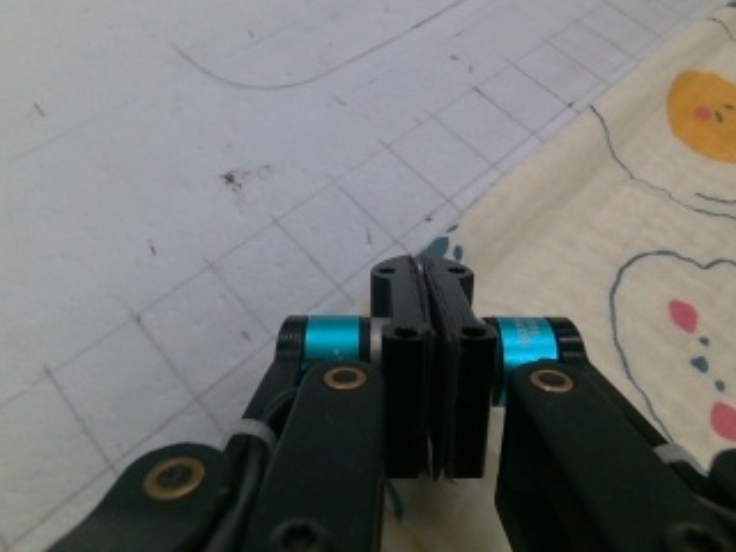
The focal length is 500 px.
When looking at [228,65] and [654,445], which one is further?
[228,65]

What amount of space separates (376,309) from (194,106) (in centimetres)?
8.8

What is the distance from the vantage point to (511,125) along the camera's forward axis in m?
0.152

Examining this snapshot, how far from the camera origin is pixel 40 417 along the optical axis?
0.099 meters

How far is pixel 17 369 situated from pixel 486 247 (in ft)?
0.358

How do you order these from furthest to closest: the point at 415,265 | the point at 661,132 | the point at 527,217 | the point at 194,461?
the point at 661,132, the point at 527,217, the point at 415,265, the point at 194,461

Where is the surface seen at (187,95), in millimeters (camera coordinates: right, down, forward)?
(-52, -52, 143)

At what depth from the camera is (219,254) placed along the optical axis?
0.394ft

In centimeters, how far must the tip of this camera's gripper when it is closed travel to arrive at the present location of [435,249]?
1.9

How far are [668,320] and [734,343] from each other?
0.057 feet

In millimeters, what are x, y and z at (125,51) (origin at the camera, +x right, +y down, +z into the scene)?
(-73, -67, 149)

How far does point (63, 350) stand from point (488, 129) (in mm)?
125

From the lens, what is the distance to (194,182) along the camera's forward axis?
5.09 inches

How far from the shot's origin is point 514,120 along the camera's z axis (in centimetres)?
15.3

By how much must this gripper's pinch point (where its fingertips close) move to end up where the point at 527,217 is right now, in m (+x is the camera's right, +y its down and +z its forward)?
(0.034, -0.023, 0.022)

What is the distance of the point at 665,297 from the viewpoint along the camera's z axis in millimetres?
128

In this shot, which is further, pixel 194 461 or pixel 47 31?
pixel 47 31

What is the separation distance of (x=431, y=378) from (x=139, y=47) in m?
0.137

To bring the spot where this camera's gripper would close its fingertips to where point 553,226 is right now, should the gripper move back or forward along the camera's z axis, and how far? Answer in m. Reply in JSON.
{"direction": "forward", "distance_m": 0.022}

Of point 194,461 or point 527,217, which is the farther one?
point 527,217

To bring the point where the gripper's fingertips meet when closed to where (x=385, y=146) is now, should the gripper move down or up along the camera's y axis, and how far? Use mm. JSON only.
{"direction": "up", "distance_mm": 44}

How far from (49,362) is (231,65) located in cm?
9.8

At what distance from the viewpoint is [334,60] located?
15.7 centimetres

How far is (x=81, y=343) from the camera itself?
0.107 metres

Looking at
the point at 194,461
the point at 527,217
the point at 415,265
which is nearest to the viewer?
the point at 194,461

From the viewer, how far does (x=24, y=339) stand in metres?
0.106

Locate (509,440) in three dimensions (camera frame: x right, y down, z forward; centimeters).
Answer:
(2.0, 2.3, 7.1)
